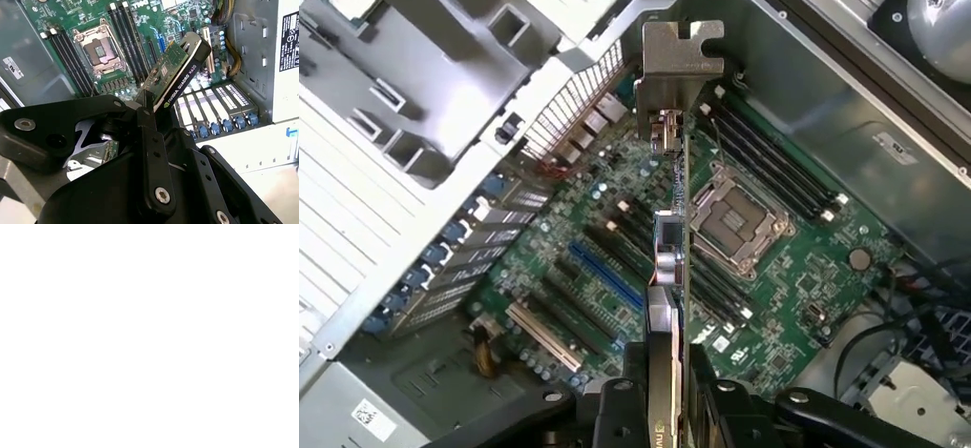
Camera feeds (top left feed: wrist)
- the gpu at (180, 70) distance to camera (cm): 12.9
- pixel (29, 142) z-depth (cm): 6.0
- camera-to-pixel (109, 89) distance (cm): 39.7
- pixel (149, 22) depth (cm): 32.8
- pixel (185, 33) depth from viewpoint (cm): 33.6
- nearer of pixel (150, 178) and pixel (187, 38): pixel (150, 178)
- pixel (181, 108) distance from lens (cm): 36.5
